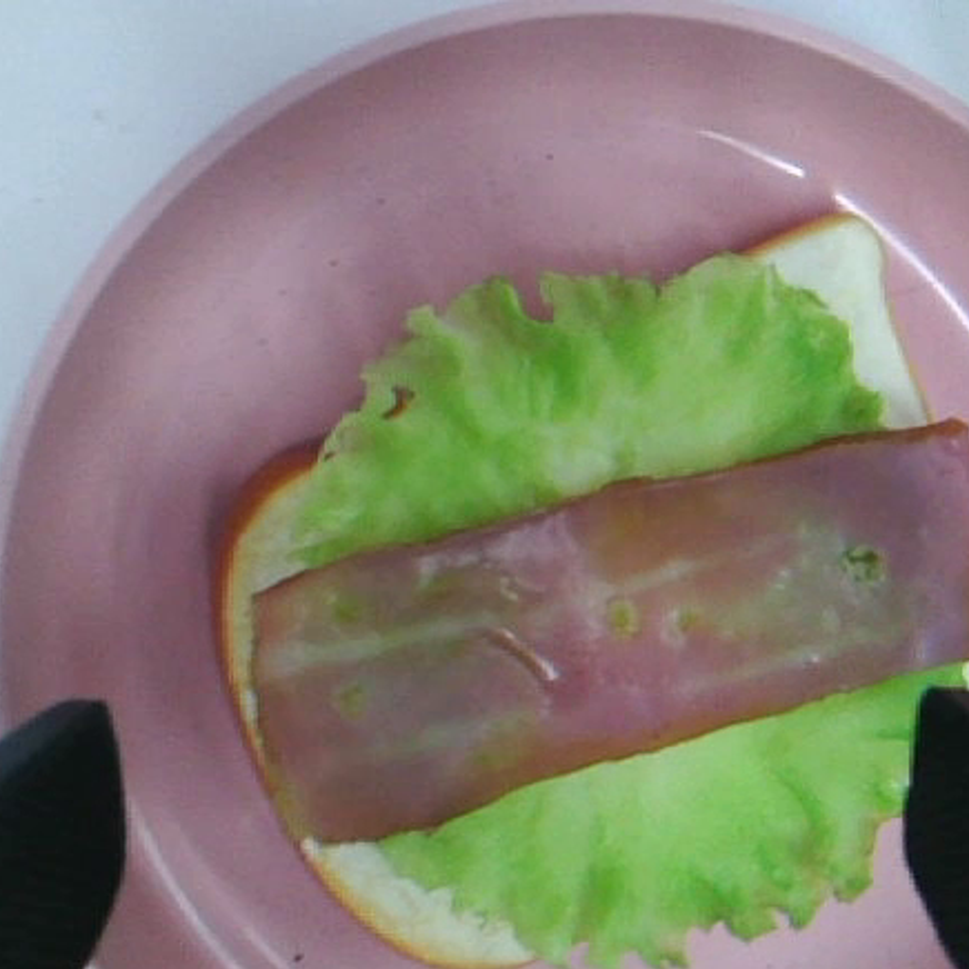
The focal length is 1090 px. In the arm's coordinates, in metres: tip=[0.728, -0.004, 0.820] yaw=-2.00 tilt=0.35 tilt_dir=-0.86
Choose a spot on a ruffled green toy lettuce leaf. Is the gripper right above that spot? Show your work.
Ruffled green toy lettuce leaf: pixel (501, 412)
Going straight down, the gripper lands at: (457, 671)
Offset right in the image ≈ 0.008 m
Offset up in the image ≈ 0.041 m
Image right, in the arm's axes = (cos(yaw), sin(yaw)) = (cos(-2.00), sin(-2.00)) = (-0.416, -0.909)
Image up, in the arm's axes = (-sin(yaw), cos(yaw)) = (0.909, -0.416)
Move = offset right * image right + offset up * image up = 0.008 * (-0.416, -0.909) + 0.041 * (0.909, -0.416) = (0.034, -0.024) m
Goal = tip + move = (0.728, -0.004) + (0.034, -0.024) = (0.762, -0.028) m
Distance to move = sqrt(0.034^2 + (-0.024)^2) = 0.042 m
Lined up (within 0.02 m)? 0.042 >= 0.02, so no
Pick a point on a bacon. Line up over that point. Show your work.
Bacon: pixel (630, 621)
Going straight down, the gripper lands at: (457, 671)
Offset right in the image ≈ 0.025 m
Offset up in the image ≈ 0.009 m
Image right, in the arm's axes = (cos(yaw), sin(yaw)) = (cos(-2.00), sin(-2.00)) = (-0.416, -0.909)
Image up, in the arm's axes = (-sin(yaw), cos(yaw)) = (0.909, -0.416)
Move = offset right * image right + offset up * image up = 0.025 * (-0.416, -0.909) + 0.009 * (0.909, -0.416) = (-0.002, -0.026) m
Goal = tip + move = (0.728, -0.004) + (-0.002, -0.026) = (0.726, -0.030) m
Distance to move = sqrt((-0.002)^2 + (-0.026)^2) = 0.026 m
Lined up before moving (within 0.02 m)? 0.026 >= 0.02, so no
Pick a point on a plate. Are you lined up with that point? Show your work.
Plate: pixel (510, 138)
Going straight down, the gripper lands at: (457, 671)
Offset right in the image ≈ 0.011 m
Offset up in the image ≈ 0.089 m
Image right, in the arm's axes = (cos(yaw), sin(yaw)) = (cos(-2.00), sin(-2.00)) = (-0.416, -0.909)
Image up, in the arm's axes = (-sin(yaw), cos(yaw)) = (0.909, -0.416)
Move = offset right * image right + offset up * image up = 0.011 * (-0.416, -0.909) + 0.089 * (0.909, -0.416) = (0.076, -0.047) m
Goal = tip + move = (0.728, -0.004) + (0.076, -0.047) = (0.804, -0.051) m
Distance to move = sqrt(0.076^2 + (-0.047)^2) = 0.089 m
Lined up (within 0.02 m)? 0.089 >= 0.02, so no
